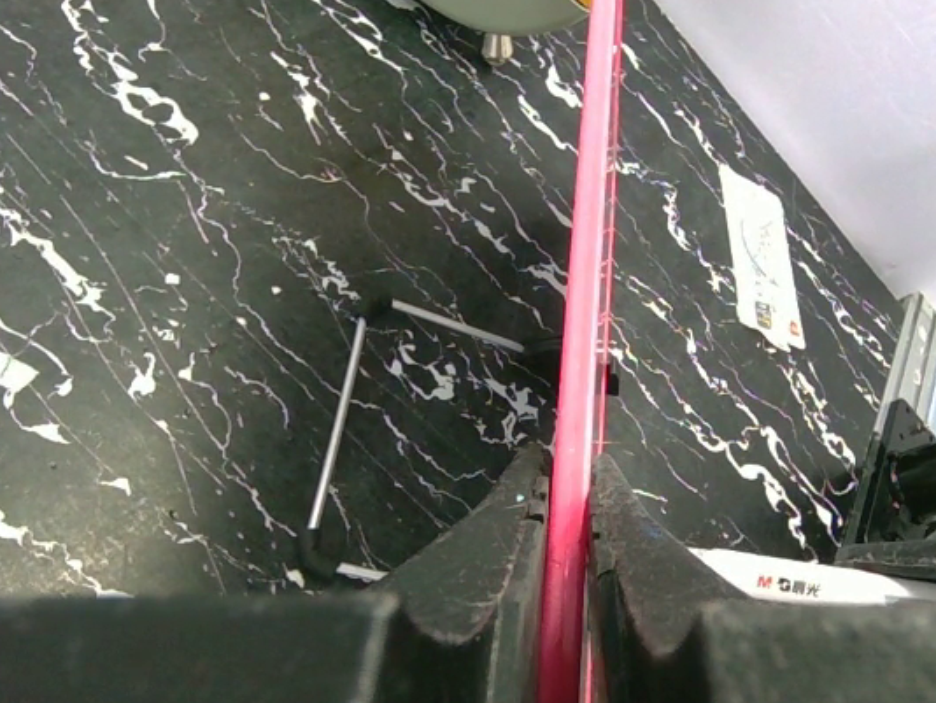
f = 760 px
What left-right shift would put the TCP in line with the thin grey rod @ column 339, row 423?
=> 11.7 cm to the left
